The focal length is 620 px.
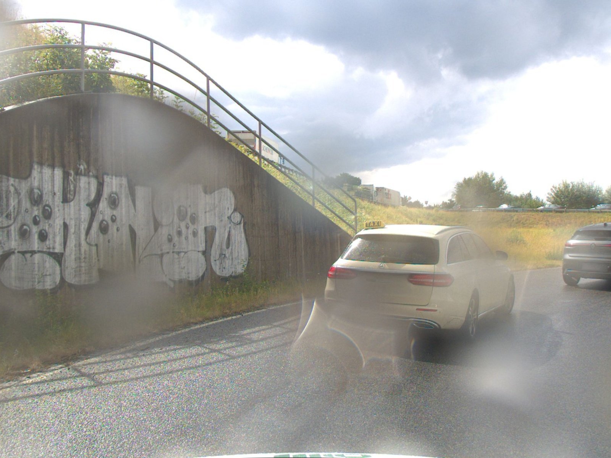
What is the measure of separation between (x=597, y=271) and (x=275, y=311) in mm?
8518

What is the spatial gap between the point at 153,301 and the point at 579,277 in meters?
10.6

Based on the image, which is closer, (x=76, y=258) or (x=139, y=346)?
(x=139, y=346)

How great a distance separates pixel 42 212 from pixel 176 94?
439 centimetres

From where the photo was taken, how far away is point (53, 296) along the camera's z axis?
9184 mm

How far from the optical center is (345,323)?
767 cm

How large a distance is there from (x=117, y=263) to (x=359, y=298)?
5100mm

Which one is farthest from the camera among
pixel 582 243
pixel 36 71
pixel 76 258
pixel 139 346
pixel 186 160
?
pixel 582 243

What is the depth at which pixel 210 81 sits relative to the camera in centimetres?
1363

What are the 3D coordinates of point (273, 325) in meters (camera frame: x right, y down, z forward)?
(-0.47, 1.35, 9.07)

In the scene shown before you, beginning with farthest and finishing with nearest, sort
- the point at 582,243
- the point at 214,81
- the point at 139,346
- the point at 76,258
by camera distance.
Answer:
the point at 582,243 → the point at 214,81 → the point at 76,258 → the point at 139,346

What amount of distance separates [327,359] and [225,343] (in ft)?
4.22

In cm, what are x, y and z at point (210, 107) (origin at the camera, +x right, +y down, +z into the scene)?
(-211, -257, 1360)

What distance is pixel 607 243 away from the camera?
14.5 m

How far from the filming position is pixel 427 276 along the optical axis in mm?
7310

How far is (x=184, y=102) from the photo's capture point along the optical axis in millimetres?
13811

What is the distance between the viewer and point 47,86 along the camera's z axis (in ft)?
33.8

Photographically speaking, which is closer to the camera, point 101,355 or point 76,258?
point 101,355

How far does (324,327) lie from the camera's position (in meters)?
8.20

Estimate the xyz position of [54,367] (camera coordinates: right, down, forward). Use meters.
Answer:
(-2.58, 1.36, 6.30)

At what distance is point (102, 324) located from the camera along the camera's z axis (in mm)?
8737

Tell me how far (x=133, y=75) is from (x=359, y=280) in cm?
714

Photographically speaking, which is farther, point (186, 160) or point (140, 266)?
point (186, 160)
